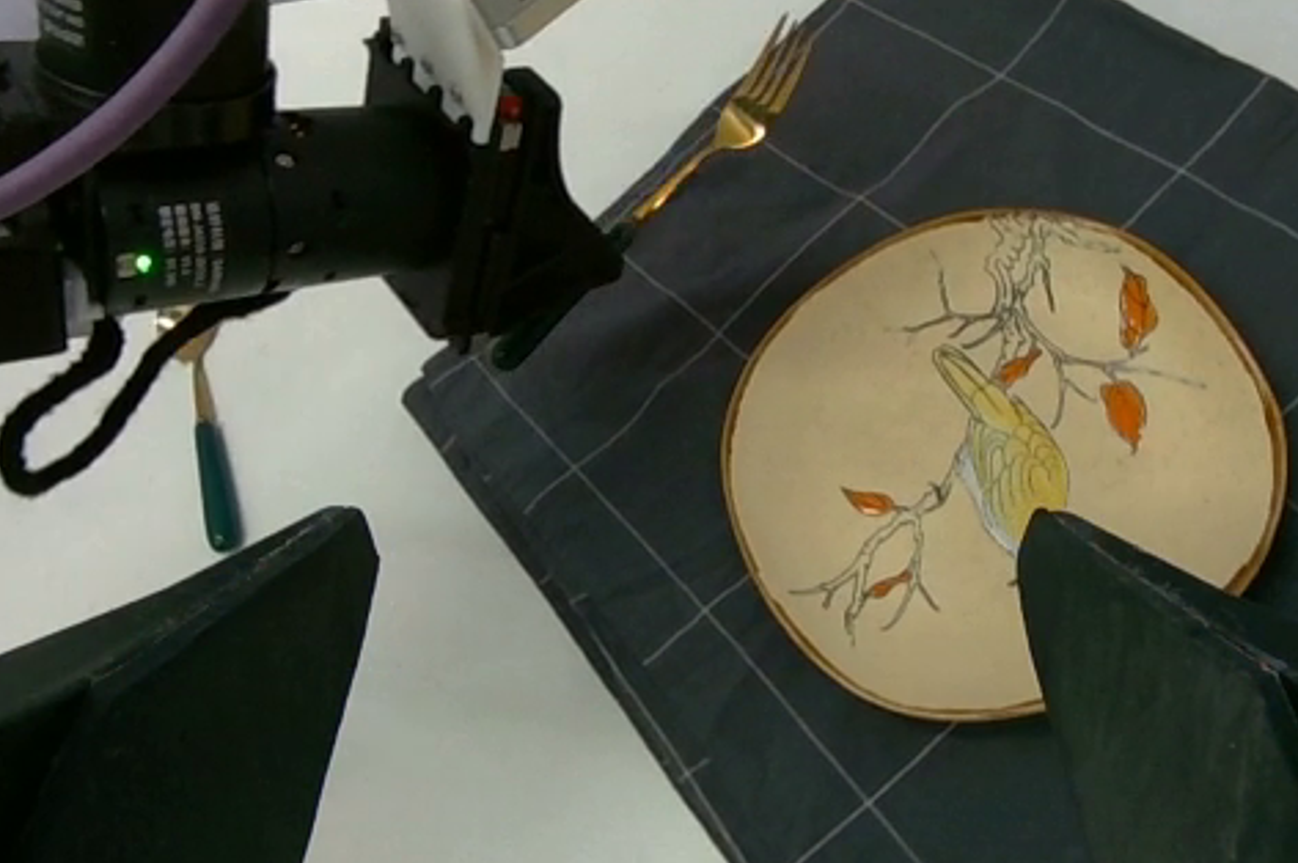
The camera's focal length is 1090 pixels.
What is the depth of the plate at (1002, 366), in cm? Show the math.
True span: about 19.4 cm
Opposite edges: (763, 596), (1224, 318)
Span in pixels = sqrt((1224 - 763)^2 + (596 - 318)^2) = 538 px
Distance = focal length * true span / span in pixels = 1090 * 19.4 / 538 = 39.3 cm
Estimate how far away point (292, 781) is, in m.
0.12
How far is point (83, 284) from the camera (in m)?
0.29
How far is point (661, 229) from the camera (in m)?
0.53
